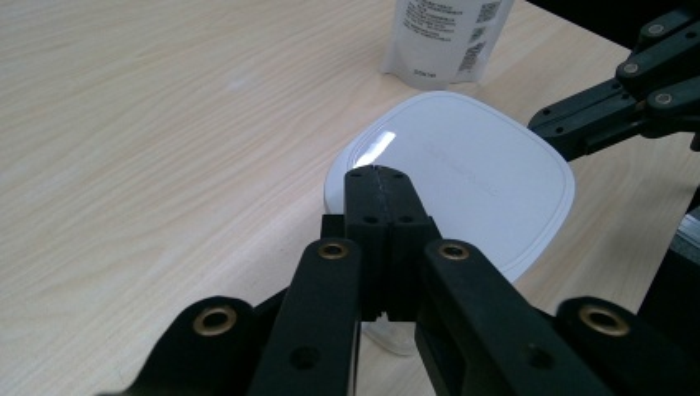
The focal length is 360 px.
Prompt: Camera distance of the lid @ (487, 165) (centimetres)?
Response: 12.2

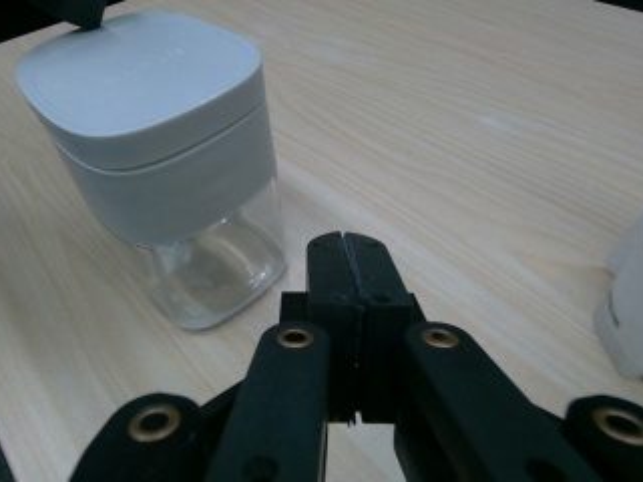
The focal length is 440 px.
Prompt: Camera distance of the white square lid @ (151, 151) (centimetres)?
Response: 13.1

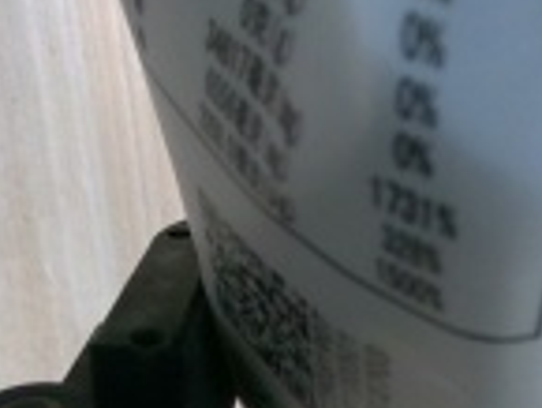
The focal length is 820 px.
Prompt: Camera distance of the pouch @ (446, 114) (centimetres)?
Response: 4.7

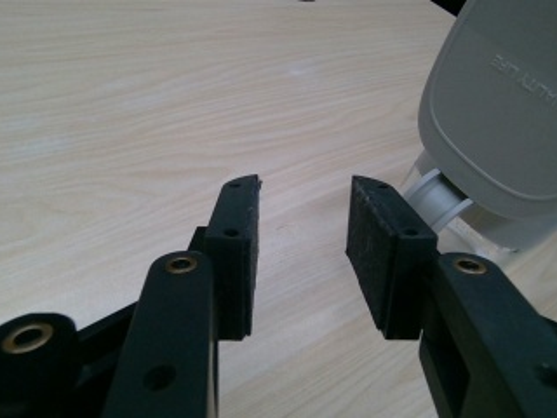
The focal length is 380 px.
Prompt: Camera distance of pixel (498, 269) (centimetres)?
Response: 7.4

